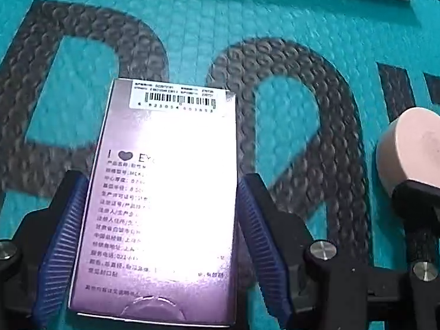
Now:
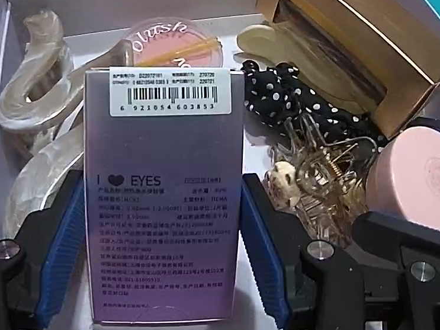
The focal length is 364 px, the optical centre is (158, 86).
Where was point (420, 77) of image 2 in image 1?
out of view
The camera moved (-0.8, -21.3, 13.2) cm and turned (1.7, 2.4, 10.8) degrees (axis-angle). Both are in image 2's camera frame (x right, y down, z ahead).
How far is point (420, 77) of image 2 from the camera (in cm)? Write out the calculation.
Same point in image 1: out of view, so can't triangulate
Depth by eye ≈ 11.5 cm
